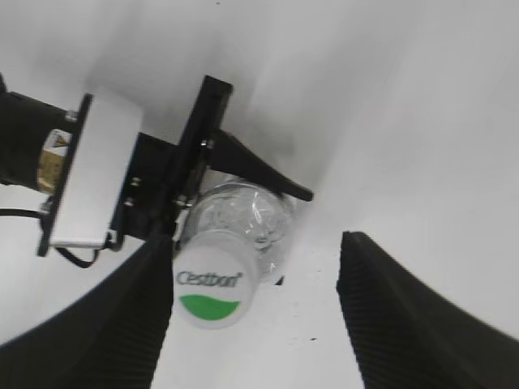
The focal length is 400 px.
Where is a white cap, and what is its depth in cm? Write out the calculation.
Pixel: (215, 269)
Opposite edges: (173, 279), (259, 279)
Span in pixels = 259 - 173 = 86 px
Real span ≈ 2.2 cm
Distance = focal length × real span / span in pixels = 400 × 2.2 / 86 = 10.2 cm
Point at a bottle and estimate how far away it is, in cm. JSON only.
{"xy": [229, 255], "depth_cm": 10.1}
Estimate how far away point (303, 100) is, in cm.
21.0
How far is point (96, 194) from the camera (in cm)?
12.2
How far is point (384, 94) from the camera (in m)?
0.202
